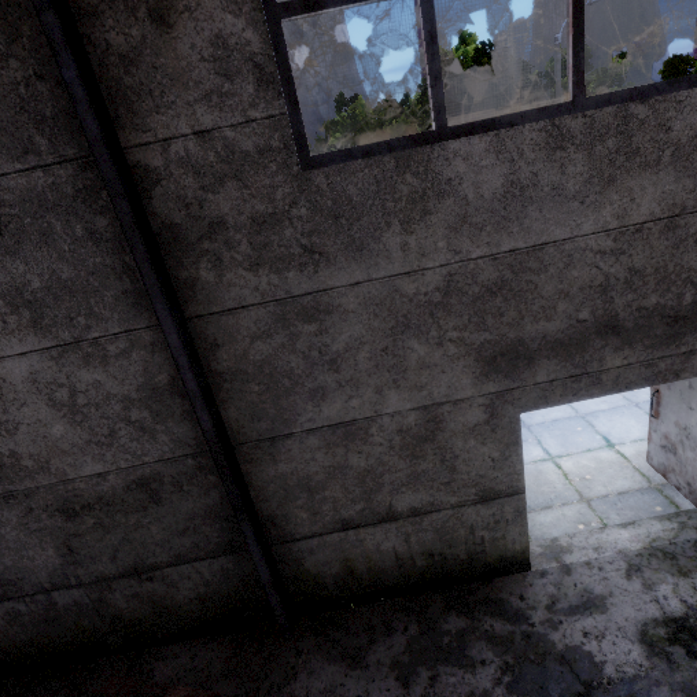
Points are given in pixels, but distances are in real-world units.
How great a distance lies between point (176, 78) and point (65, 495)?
398cm

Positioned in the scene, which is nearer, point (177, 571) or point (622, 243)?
point (622, 243)

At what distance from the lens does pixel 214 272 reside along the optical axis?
147 inches

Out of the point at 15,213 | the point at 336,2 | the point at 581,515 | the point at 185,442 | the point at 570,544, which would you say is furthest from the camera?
the point at 581,515

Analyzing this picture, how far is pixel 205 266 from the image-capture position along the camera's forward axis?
372cm

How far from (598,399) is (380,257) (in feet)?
21.5

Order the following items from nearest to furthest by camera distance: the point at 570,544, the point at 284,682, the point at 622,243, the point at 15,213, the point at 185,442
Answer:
the point at 15,213, the point at 622,243, the point at 185,442, the point at 284,682, the point at 570,544

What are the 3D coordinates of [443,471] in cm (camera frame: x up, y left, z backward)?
(-130, -101, -457)

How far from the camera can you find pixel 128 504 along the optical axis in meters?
4.56

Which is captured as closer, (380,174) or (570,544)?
(380,174)

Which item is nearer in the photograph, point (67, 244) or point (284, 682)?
point (67, 244)

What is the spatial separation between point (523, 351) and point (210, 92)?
3.38 meters

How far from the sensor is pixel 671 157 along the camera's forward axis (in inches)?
139

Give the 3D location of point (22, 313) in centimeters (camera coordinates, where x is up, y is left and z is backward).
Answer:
(29, 274, -381)

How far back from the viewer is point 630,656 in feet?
13.4

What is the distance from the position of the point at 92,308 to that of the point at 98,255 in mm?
458

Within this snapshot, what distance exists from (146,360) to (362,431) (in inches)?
83.2

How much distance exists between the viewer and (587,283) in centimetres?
389

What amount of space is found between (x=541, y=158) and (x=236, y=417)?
3499mm

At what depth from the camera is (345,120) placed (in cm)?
2017

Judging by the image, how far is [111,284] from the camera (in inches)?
148

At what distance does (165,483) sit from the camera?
14.7 feet

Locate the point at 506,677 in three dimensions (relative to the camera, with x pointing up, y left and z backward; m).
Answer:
(-3.20, -1.55, -4.17)
